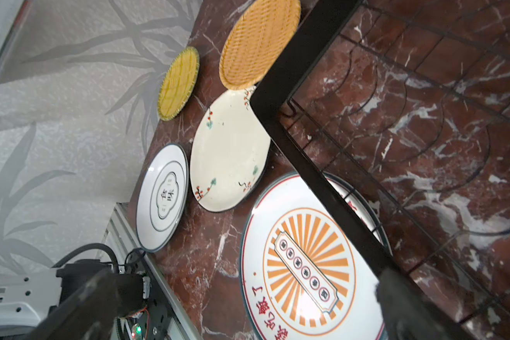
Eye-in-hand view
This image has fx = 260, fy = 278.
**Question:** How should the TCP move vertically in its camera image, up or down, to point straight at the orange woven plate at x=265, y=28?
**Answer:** up

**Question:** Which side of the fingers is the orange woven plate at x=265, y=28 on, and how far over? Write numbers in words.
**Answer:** four centimetres to the right

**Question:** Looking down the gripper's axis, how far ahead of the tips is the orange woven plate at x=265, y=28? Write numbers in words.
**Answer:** forty-two centimetres

